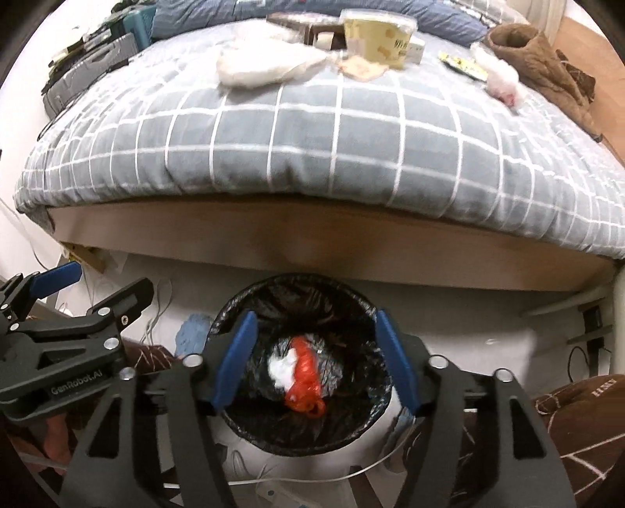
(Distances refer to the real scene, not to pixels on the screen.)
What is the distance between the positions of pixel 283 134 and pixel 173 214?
172mm

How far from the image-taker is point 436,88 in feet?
0.543

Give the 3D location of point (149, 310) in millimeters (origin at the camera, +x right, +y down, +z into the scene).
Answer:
(-516, 169, 588)

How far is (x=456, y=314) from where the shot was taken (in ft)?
1.937

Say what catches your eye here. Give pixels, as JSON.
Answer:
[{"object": "pink-white wad", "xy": [500, 82]}, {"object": "brown garment", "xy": [547, 70]}]

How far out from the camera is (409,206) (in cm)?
17.9

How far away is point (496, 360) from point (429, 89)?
0.735 meters

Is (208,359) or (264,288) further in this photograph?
(264,288)

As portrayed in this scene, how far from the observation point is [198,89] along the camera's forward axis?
16.6cm

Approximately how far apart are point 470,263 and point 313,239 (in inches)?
8.31

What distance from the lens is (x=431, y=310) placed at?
599 mm

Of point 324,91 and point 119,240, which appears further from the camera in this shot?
point 119,240

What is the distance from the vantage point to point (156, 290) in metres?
0.618

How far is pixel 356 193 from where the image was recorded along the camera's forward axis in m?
0.176

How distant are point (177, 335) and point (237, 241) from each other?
0.429 meters

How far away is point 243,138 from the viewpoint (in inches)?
6.28

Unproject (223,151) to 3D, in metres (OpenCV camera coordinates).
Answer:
(-0.072, -0.079, 0.161)

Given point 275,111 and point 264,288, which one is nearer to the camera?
point 275,111
